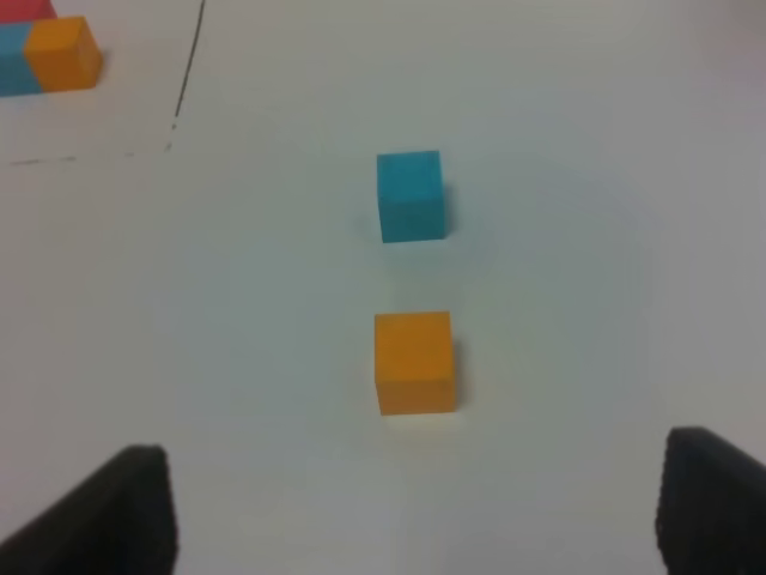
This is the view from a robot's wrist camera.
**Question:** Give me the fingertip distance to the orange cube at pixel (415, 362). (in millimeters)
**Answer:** 244

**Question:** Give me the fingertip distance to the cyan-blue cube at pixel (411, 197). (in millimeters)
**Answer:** 325

